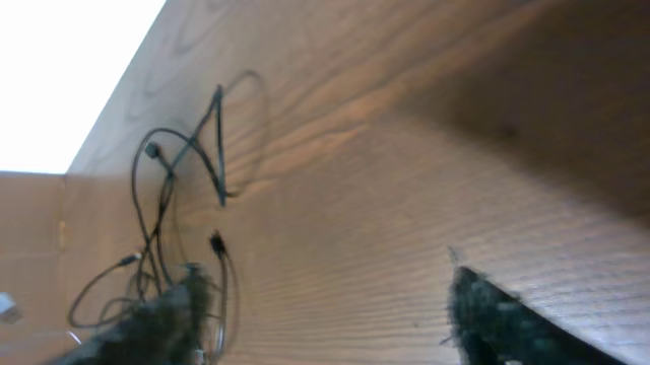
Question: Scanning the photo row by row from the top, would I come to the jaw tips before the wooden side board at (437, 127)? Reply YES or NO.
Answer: NO

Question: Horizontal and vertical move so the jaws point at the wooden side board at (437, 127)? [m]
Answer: 0.067 metres right, 0.019 metres up

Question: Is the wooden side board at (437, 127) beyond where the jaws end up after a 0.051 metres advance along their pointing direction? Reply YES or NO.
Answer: YES

